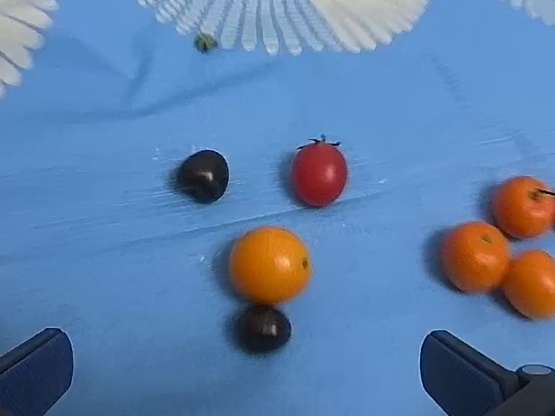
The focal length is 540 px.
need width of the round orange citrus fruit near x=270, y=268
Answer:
1.5 in.
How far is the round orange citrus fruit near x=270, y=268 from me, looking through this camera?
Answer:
9.3 in.
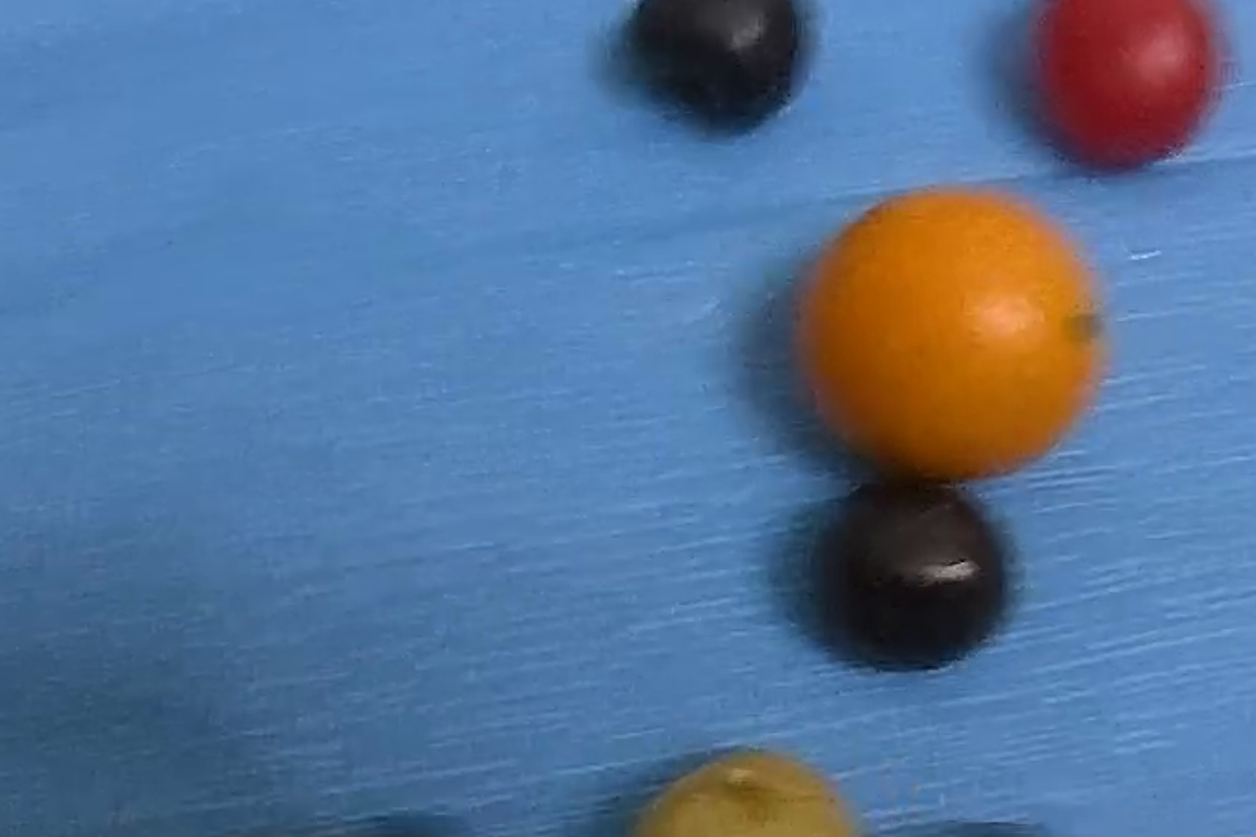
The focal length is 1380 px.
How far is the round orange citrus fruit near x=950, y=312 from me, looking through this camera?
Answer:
6.2 in.
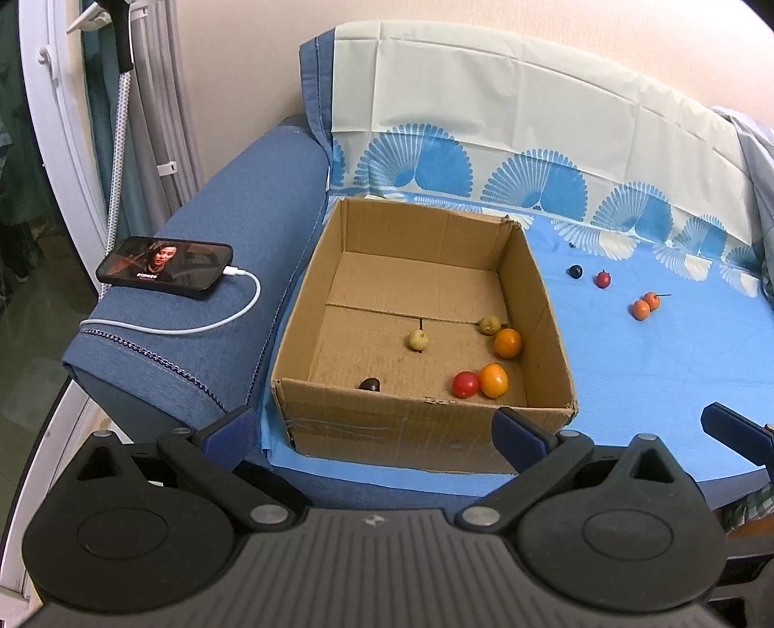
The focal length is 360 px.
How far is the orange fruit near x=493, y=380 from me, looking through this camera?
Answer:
15.3 in.
